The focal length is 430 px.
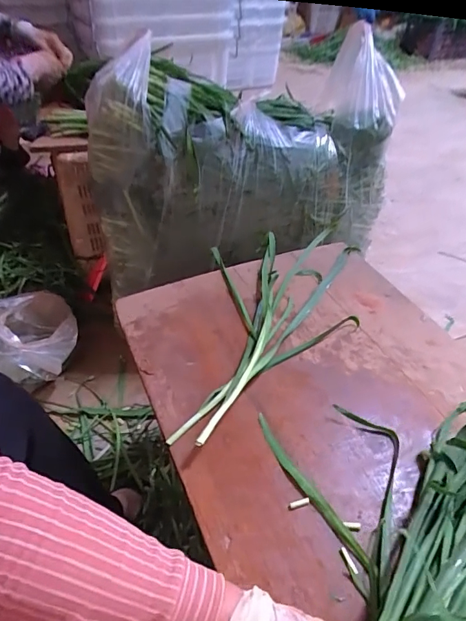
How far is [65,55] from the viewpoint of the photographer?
1.149 meters

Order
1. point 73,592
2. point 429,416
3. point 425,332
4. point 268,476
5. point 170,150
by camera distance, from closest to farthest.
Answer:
point 73,592, point 268,476, point 429,416, point 425,332, point 170,150

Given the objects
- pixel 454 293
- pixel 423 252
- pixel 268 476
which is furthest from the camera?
pixel 423 252

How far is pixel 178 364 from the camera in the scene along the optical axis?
0.577m

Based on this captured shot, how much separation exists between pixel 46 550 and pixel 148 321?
0.409m

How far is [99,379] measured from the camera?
99.2cm

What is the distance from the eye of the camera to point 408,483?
45.9cm

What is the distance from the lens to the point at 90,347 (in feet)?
3.522

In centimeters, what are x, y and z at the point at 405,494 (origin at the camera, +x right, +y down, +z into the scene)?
(18.0, 19.2, 44.9)

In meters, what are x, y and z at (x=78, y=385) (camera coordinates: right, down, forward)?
(-0.353, 0.172, 0.982)

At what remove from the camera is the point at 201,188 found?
793 mm

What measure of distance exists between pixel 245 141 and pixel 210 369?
44.0 cm

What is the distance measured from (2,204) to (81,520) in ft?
3.674

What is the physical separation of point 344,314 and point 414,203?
115.2 cm

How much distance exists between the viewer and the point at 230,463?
47.1 centimetres

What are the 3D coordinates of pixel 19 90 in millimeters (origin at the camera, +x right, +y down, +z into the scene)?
(-521, -538, 1052)

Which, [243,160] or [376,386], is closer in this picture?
[376,386]

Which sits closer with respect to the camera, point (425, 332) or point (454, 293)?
point (425, 332)

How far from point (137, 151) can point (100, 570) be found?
647 millimetres

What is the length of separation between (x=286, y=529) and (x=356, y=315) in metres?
0.314

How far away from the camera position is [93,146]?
770 mm

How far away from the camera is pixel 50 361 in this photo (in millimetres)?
844

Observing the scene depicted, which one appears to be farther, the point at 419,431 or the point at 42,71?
the point at 42,71
